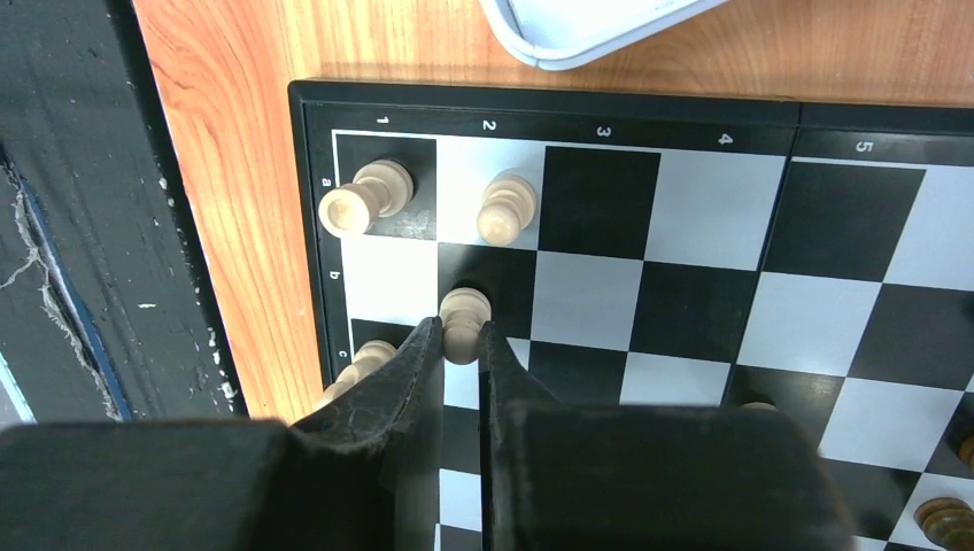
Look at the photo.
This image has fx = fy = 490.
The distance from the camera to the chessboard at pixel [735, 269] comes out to 14 cm.
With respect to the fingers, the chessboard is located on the right.
